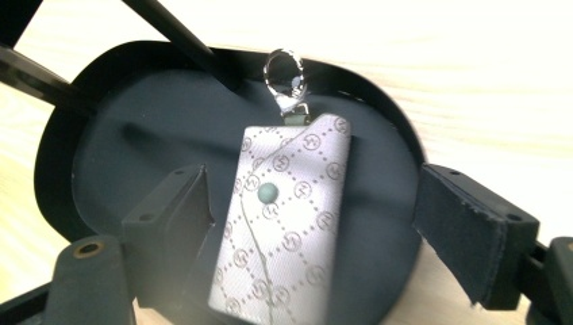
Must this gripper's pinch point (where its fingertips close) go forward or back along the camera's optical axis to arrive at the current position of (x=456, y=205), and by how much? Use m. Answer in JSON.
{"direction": "back", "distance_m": 0.033}

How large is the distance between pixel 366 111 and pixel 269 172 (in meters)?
0.065

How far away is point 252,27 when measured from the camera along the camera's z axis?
0.228m

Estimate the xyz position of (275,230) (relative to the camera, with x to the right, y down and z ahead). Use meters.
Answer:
(-0.005, 0.032, 0.139)

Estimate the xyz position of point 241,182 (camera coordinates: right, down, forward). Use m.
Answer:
(-0.023, 0.010, 0.157)

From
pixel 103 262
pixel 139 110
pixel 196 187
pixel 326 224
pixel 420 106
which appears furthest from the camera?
pixel 139 110

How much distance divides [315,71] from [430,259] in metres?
0.113

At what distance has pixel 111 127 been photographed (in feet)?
0.839

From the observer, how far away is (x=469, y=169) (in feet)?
0.461

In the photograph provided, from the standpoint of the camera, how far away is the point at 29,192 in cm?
27.9

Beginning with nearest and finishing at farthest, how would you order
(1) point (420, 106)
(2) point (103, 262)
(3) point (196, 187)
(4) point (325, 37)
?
(2) point (103, 262) → (3) point (196, 187) → (1) point (420, 106) → (4) point (325, 37)

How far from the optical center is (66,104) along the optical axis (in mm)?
240

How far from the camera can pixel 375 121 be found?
161 millimetres

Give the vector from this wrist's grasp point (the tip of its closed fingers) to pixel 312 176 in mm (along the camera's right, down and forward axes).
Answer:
(4, -2, 29)

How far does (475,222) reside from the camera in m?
0.072

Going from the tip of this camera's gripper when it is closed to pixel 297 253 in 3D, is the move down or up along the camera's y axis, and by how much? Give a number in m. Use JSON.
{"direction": "down", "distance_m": 0.033}

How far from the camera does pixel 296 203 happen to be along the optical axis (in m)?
0.139

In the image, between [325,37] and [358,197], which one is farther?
[325,37]

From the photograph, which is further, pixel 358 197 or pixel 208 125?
pixel 208 125

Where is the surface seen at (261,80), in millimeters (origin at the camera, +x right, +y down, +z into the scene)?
(-16, -57, 202)

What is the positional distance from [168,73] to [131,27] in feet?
0.329

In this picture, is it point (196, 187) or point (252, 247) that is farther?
point (252, 247)

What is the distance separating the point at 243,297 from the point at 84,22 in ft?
1.227

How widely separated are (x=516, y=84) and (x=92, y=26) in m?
0.401

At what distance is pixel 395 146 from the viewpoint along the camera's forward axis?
154 mm

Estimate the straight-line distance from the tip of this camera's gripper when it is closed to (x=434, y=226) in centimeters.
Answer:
4.5

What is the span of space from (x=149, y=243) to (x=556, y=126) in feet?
0.561
